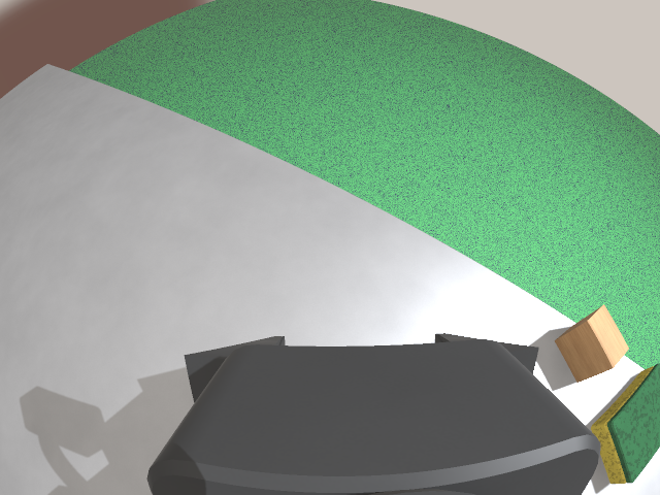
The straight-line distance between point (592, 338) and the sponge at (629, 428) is 79 mm.
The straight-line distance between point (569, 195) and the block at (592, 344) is 1837 mm.
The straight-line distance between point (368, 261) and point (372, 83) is 2127 mm.
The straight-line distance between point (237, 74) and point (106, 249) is 2291 mm.
